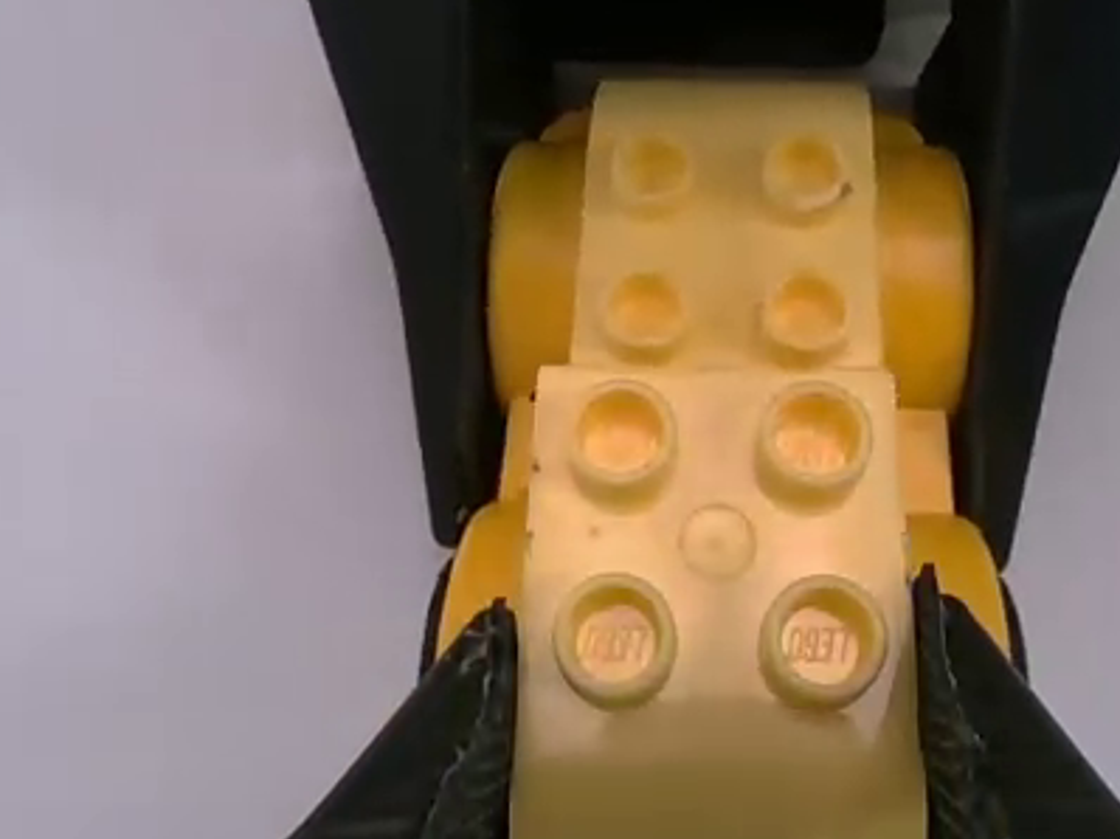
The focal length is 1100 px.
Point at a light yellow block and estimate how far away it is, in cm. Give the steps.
Location: (718, 761)
Edge pixels: (522, 651), (910, 651)
Apparent size = 910 − 522 = 388 px
Real size ≈ 3.1 cm
Depth = focal length × real size / apparent size = 1100 × 3.1 / 388 = 8.8 cm
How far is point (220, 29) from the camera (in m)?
0.19
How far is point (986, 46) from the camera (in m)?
0.12
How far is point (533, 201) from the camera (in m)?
0.12
